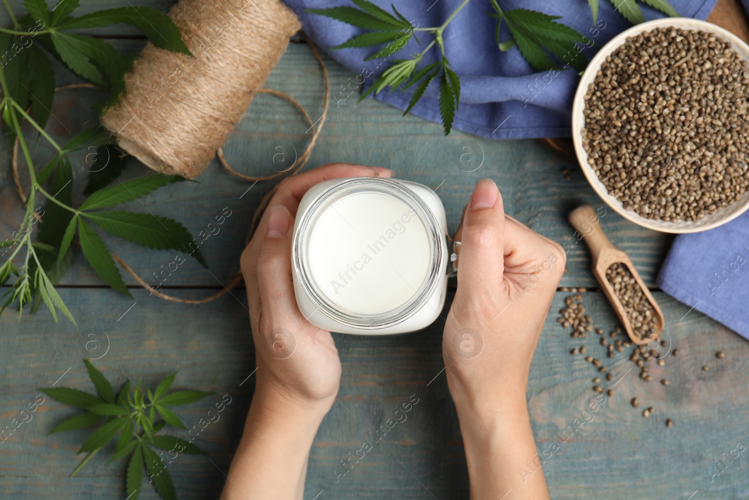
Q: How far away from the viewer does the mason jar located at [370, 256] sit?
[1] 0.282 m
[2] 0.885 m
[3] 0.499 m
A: [1]
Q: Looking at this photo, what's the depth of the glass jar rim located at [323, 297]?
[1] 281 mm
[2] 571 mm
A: [1]
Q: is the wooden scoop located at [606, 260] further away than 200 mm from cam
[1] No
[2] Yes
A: [2]
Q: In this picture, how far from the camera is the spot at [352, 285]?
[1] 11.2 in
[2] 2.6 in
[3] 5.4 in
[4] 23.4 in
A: [1]
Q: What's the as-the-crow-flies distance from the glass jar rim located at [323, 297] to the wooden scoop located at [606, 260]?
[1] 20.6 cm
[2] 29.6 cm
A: [1]
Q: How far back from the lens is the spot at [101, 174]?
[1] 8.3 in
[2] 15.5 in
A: [2]
